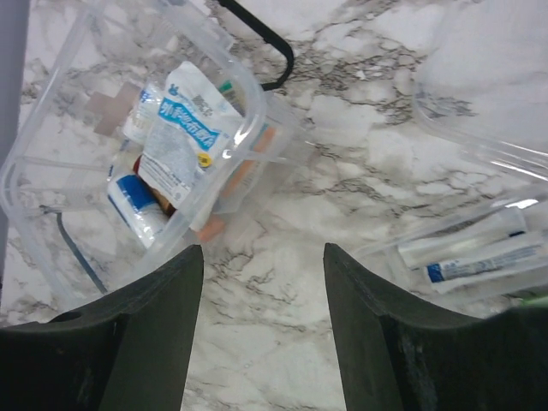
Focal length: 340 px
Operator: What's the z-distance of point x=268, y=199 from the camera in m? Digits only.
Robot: 0.31
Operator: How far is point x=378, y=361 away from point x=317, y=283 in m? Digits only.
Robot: 0.23
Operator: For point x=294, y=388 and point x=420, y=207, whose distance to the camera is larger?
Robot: point x=294, y=388
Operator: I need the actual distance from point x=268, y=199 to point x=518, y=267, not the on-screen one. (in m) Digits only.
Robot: 0.20
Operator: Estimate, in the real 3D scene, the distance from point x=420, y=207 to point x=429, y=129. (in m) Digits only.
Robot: 0.06
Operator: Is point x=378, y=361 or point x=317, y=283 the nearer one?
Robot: point x=378, y=361
